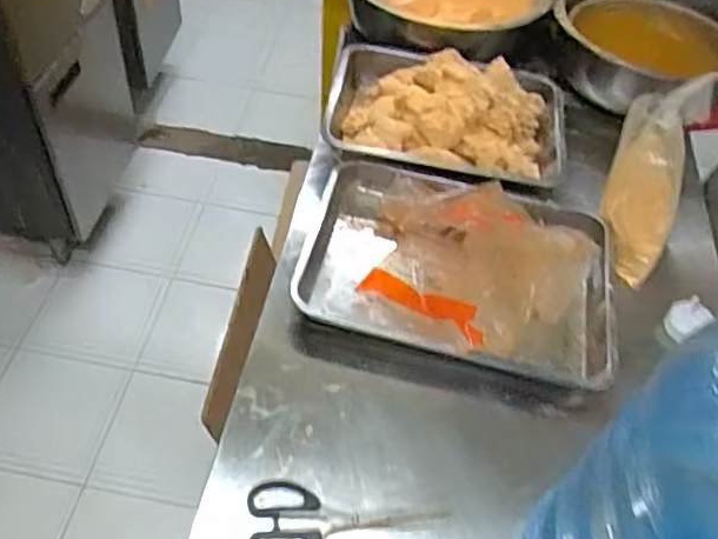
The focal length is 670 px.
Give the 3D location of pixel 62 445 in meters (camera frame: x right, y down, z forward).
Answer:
(-0.660, 0.392, 1.469)

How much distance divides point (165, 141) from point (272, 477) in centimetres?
164.9

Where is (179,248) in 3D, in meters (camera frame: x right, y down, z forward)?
(-0.479, -0.055, 1.778)

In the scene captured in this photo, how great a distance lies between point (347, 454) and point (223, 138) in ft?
5.192

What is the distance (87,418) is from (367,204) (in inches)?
37.33

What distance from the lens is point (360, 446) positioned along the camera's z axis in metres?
0.722

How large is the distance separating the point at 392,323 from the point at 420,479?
0.186 metres

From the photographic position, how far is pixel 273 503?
662mm

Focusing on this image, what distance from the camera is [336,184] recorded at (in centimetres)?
94.8

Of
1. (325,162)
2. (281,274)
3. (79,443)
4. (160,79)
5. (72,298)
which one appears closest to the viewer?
(281,274)

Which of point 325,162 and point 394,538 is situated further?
point 325,162

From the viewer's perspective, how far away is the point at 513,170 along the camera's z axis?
3.236ft

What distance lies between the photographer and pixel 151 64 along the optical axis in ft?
6.543

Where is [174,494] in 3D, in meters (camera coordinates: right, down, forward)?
(-0.398, 0.487, 1.429)

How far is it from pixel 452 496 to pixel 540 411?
155 millimetres

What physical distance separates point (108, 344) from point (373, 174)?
0.973 m

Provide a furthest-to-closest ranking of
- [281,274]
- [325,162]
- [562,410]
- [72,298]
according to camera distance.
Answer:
[72,298] > [325,162] > [281,274] > [562,410]

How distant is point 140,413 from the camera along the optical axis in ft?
5.019

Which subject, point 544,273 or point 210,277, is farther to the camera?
point 210,277

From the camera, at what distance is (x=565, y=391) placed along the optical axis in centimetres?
77.5

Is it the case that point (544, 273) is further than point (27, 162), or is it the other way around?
point (27, 162)

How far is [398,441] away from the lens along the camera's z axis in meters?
0.737

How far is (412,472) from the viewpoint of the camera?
71.2 cm
